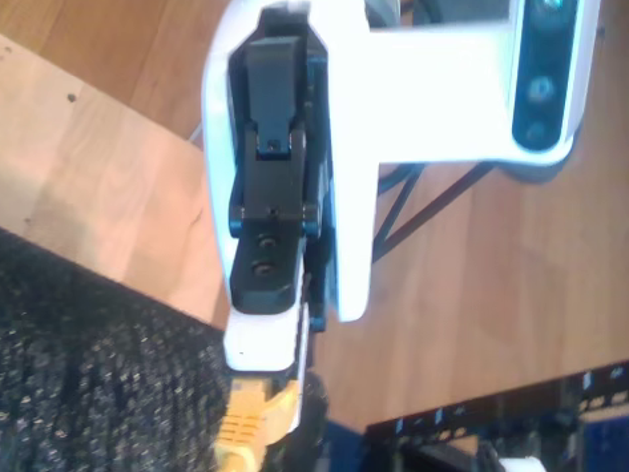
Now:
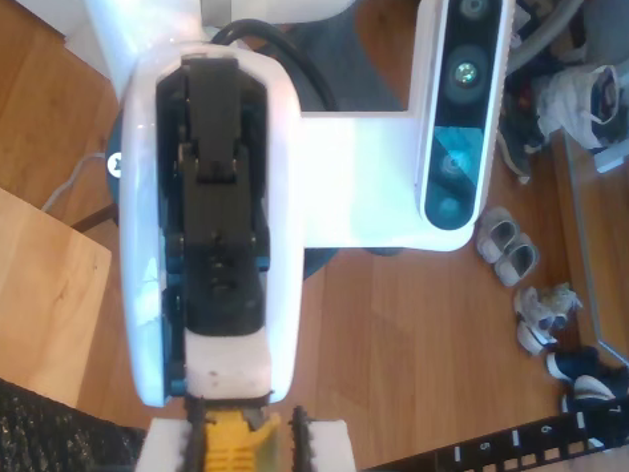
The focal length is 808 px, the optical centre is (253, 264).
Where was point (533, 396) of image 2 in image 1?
out of view
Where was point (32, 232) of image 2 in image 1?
[171, 157]
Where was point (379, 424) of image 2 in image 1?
[525, 361]
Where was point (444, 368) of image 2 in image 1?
[600, 306]
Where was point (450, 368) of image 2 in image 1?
[606, 307]
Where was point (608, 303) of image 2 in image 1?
out of view
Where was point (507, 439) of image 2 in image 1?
out of view
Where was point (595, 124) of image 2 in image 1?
out of view
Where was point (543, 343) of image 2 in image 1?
out of view
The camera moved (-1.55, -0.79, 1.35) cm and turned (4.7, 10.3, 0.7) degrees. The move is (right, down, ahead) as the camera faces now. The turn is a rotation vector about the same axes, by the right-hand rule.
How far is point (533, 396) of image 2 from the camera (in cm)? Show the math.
Match in image 1: out of view, so can't triangulate
Depth by eye ≈ 299.7 cm
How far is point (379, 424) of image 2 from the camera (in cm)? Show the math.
Match in image 1: (525, 361)
Lens distortion: small
Corrected for the turn = (525, 361) rotated by (-4.7, -10.3, -0.7) degrees = (375, 421)
Shift in x = 375 − 379 = -4 px, too small to triangulate
Depth by eye ≈ 229.6 cm
